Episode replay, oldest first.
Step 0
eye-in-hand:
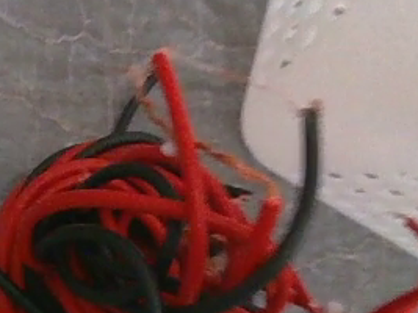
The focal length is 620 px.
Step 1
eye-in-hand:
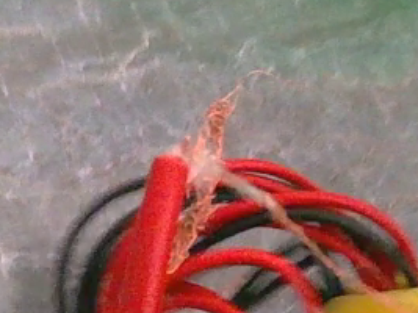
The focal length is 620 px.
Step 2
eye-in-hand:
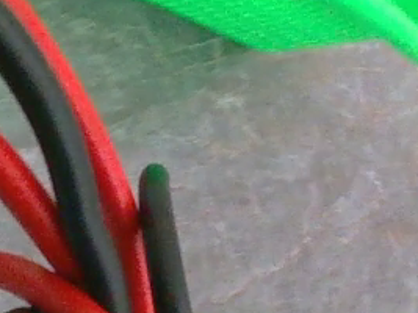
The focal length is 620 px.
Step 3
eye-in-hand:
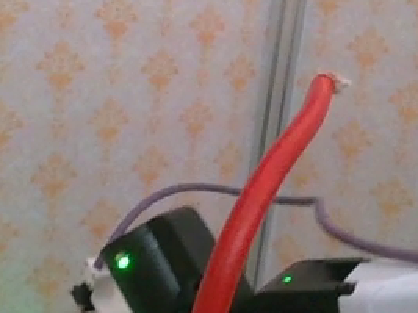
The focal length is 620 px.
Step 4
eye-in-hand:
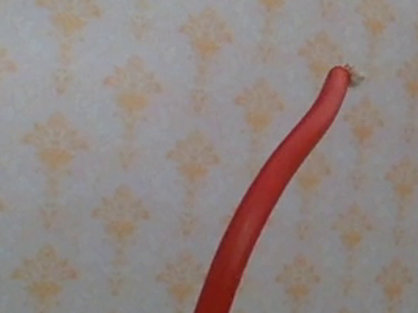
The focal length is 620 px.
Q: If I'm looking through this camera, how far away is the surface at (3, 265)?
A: Maybe 0.54m.
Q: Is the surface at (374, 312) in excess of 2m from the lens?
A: Nope
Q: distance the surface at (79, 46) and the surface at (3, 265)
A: Around 0.21m.
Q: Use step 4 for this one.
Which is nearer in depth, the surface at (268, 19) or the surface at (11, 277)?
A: It's the surface at (11, 277).
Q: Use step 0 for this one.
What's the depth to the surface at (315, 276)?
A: About 0.22m from the camera.
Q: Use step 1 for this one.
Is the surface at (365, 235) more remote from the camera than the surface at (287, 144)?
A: Nope
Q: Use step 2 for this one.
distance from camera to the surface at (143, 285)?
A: Estimated at 0.07m.
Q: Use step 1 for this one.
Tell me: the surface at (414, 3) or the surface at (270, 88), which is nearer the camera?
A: The surface at (270, 88) is closest.
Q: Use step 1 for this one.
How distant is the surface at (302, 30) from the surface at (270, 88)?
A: The distance is about 0.04m.
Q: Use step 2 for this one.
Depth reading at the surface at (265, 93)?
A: Estimated at 0.35m.
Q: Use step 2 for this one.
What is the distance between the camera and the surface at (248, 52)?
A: Around 0.35m.
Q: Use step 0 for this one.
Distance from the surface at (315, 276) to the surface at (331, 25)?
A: Straight line: 0.10m.
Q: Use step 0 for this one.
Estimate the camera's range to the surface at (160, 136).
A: Looks like 0.19m.
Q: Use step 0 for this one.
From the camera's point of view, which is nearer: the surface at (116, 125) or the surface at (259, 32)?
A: The surface at (116, 125) is the nearer one.
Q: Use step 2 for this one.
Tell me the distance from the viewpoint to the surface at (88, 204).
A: I'd say 0.06m.
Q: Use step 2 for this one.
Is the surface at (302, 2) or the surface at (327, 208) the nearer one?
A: The surface at (302, 2), it seems.
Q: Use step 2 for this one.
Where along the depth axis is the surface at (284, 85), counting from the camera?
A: Around 0.38m.
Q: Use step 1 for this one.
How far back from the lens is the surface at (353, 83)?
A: The camera is 0.28m from the surface at (353, 83).
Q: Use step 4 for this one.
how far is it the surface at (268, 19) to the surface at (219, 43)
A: The distance is about 0.06m.
